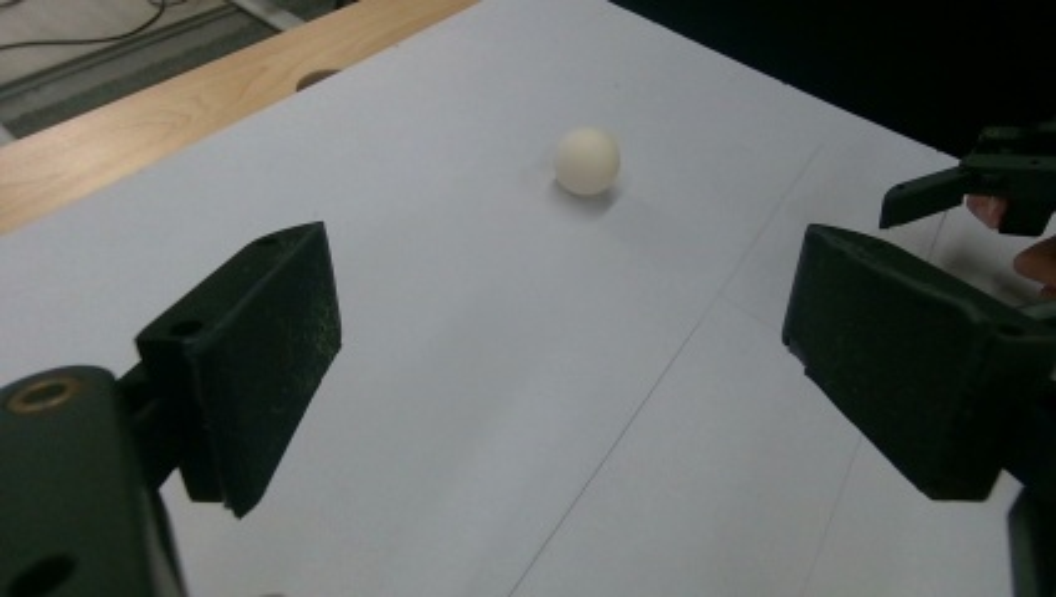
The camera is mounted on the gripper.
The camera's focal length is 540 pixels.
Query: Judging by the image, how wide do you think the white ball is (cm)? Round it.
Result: 4 centimeters
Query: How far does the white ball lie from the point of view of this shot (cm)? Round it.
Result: 31 centimeters
